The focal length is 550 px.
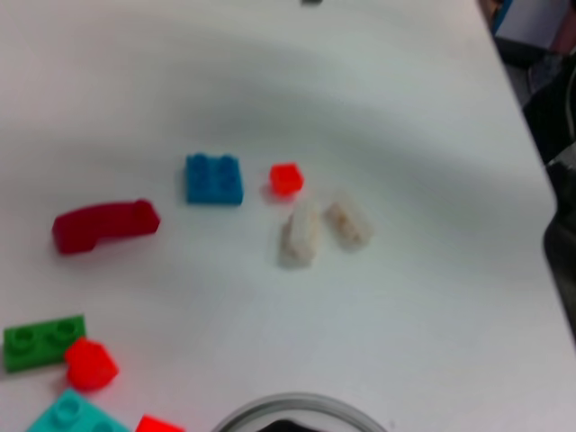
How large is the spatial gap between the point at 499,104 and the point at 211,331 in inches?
12.99

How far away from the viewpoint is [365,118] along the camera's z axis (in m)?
0.406

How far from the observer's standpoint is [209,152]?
1.127 ft

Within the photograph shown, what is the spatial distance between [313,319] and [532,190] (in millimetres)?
205

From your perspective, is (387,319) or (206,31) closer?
(387,319)

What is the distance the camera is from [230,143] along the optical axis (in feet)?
1.163

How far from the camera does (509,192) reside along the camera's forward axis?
375 millimetres

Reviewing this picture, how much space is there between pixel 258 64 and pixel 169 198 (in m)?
0.171

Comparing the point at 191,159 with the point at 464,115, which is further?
the point at 464,115

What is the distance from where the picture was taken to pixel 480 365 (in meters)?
0.270

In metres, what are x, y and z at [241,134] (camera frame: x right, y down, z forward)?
(-0.027, -0.057, 0.364)

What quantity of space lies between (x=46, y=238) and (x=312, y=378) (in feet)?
0.481

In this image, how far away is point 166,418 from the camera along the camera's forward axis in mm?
222

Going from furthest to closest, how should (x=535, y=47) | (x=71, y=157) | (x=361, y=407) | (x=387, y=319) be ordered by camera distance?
(x=535, y=47) > (x=71, y=157) > (x=387, y=319) > (x=361, y=407)

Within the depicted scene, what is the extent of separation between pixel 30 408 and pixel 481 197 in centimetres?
28.8

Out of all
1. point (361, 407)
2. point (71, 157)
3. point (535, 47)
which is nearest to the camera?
point (361, 407)

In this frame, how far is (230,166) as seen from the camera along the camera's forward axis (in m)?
0.319

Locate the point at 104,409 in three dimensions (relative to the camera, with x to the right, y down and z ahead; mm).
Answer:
(-71, 75, 220)

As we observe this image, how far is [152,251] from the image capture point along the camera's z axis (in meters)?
0.280

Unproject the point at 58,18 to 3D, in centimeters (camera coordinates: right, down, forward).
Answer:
(-17.0, -15.3, 41.9)

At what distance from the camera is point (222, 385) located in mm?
236

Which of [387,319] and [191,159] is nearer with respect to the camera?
[387,319]

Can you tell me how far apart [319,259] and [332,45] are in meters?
0.250
